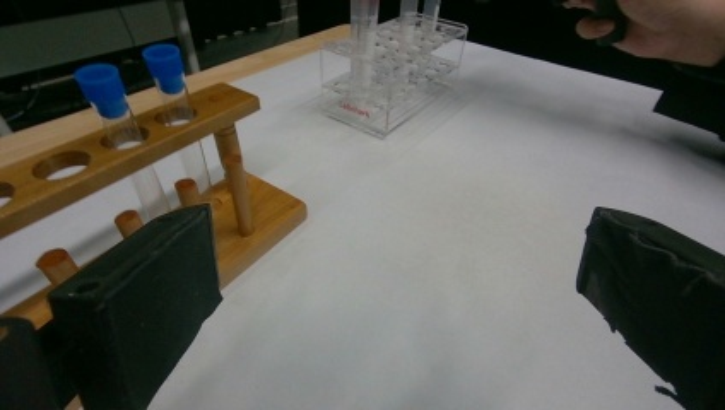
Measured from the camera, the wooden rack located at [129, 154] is 6.9 inches away.
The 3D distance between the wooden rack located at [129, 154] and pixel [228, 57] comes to 85.0 inches.
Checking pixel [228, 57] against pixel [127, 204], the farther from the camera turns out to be pixel [228, 57].
